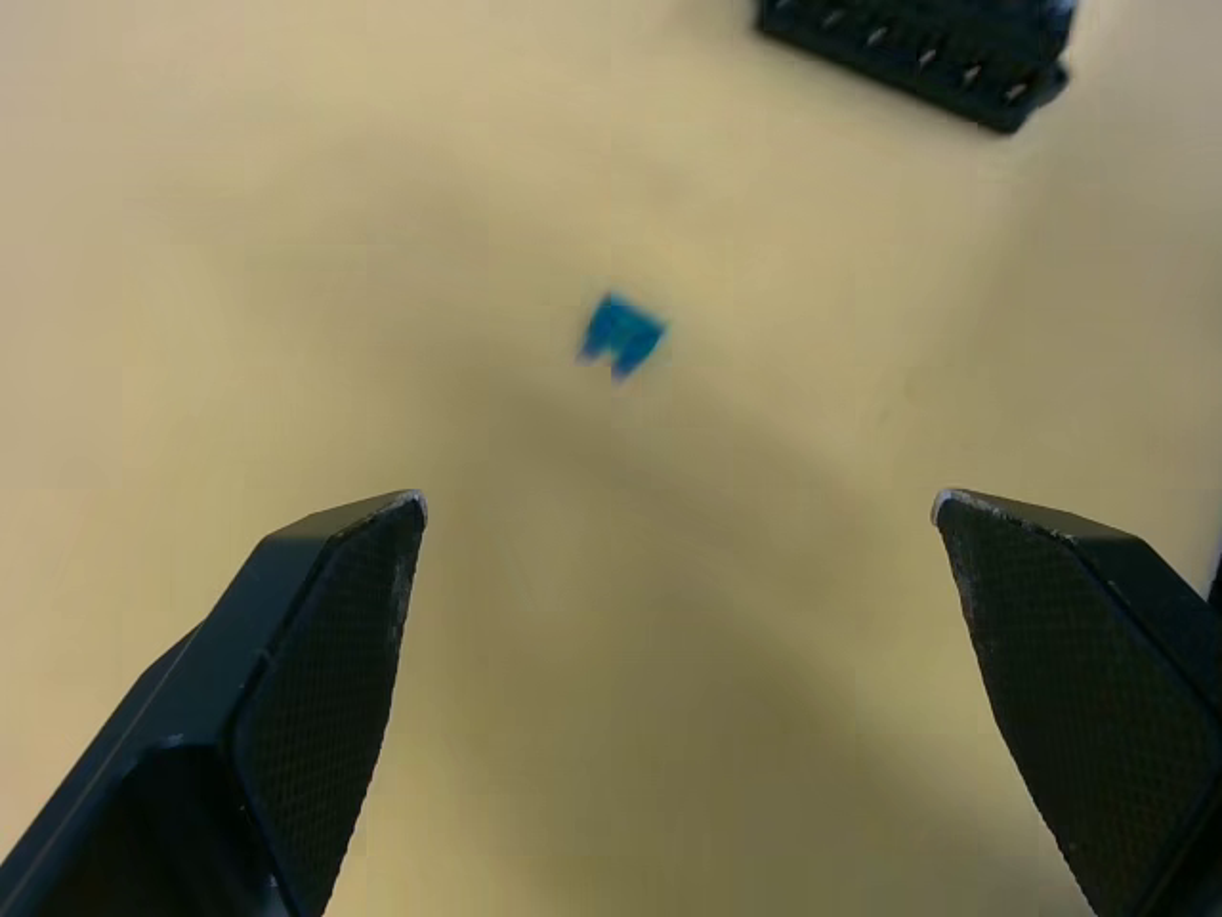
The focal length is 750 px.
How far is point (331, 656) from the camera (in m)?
0.071
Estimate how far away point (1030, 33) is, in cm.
21.7
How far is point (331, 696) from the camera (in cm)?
7.0
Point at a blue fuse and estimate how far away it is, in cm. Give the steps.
Position in the image: (621, 329)
Opposite edges: (590, 320), (649, 354)
Span in the image = √((649 - 590)² + (354 - 320)²) = 68 px
True span ≈ 1.8 cm
Depth = focal length × true span / span in the image = 750 × 1.8 / 68 = 19.9 cm
